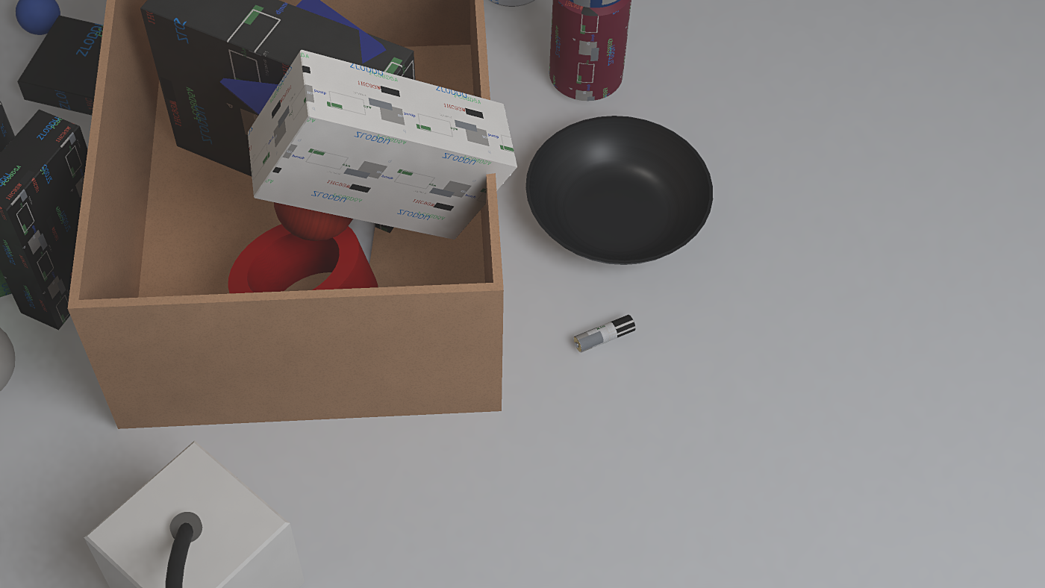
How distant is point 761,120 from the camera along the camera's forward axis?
1359 millimetres

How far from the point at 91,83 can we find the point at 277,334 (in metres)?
0.399

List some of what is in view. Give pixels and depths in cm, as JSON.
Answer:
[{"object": "box", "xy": [41, 214], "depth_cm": 112.9}, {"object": "battery", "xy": [604, 333], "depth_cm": 121.1}]

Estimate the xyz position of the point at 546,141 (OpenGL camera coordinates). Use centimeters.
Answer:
(2.0, 13.2, -129.2)

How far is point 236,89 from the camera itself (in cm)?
119.4

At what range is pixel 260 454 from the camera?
1158 mm

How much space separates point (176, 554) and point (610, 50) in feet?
1.967

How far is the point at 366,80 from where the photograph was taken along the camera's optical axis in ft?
3.490

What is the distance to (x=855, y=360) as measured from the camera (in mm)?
1217

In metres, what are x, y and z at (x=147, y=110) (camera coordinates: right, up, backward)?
(-0.328, 0.160, -1.306)

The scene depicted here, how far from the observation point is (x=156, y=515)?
1.014m

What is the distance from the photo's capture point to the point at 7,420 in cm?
117.0

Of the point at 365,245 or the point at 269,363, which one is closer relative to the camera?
the point at 269,363

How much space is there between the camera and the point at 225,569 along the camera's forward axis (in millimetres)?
993

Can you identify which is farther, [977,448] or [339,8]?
[339,8]

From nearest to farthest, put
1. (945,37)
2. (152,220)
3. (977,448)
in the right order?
(977,448)
(152,220)
(945,37)

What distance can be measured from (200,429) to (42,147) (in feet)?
0.808

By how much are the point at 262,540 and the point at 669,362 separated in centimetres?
37.6
